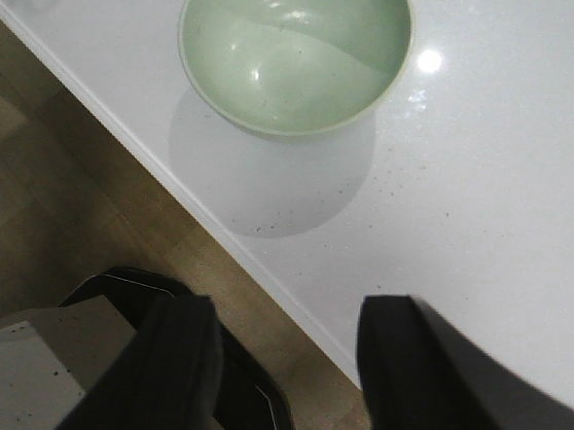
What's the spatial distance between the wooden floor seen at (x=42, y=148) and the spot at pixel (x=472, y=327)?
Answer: Straight line: 124.9 cm.
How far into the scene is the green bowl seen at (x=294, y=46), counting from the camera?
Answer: 33.2 cm.
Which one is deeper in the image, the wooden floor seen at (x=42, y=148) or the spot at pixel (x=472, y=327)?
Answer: The wooden floor seen at (x=42, y=148) is further.
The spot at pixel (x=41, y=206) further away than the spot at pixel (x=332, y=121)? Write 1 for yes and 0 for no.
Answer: 1
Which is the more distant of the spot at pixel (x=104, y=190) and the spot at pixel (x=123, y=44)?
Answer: I'd go with the spot at pixel (x=104, y=190).
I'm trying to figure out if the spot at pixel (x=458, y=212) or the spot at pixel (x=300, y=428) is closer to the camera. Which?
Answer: The nearer one is the spot at pixel (x=458, y=212).
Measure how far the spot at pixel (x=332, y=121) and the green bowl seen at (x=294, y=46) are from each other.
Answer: Roughly 6.1 cm in a straight line.
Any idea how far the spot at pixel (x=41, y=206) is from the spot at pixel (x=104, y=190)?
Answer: Best guess: 16.0 cm.
